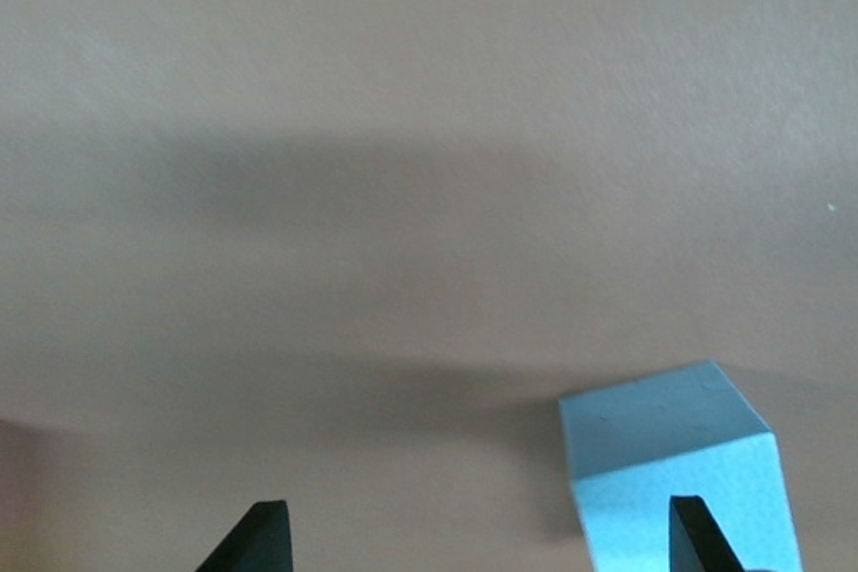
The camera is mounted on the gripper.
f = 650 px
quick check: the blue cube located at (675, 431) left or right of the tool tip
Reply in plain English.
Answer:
To line up with the blue cube, the gripper must shift right.
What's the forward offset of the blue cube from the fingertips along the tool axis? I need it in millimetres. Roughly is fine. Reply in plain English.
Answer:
Only counting the approach direction, the blue cube is forward of the fingertip plane by 38mm.
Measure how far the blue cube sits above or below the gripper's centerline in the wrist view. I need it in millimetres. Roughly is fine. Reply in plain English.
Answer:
In the end effector frame, the vertical misalignment between the approach axis and the blue cube is 6mm up.
